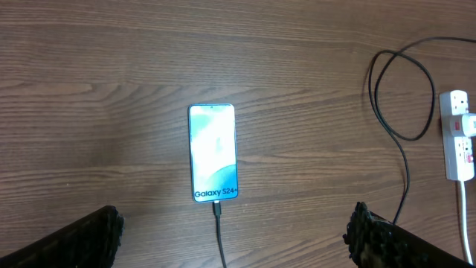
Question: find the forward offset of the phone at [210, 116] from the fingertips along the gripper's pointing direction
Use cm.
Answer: Around 30.0 cm to go.

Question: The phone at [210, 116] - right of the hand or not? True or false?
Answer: False

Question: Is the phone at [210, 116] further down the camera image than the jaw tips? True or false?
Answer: False.

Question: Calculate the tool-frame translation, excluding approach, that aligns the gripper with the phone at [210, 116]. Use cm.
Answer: It's 4.6 cm left and 7.7 cm down in the gripper's frame.

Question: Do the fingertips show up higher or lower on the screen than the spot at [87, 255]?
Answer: In the image, the fingertips appear higher than the spot at [87, 255].

